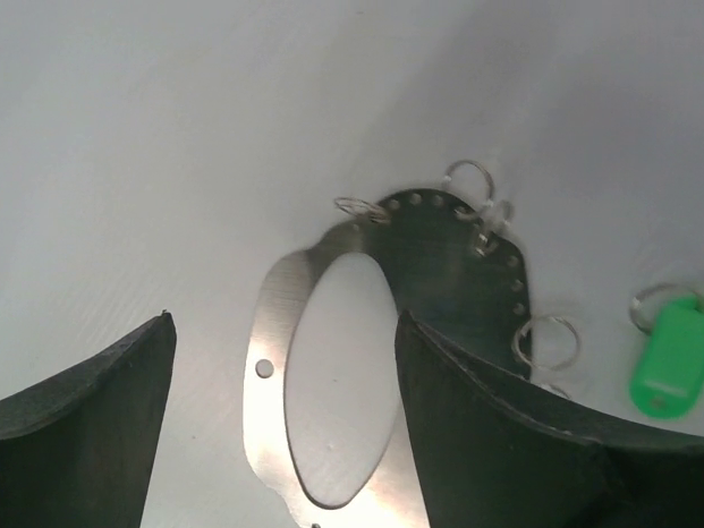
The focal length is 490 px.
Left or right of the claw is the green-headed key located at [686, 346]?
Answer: right
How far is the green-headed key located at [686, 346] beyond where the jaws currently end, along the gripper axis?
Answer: 0.009 meters
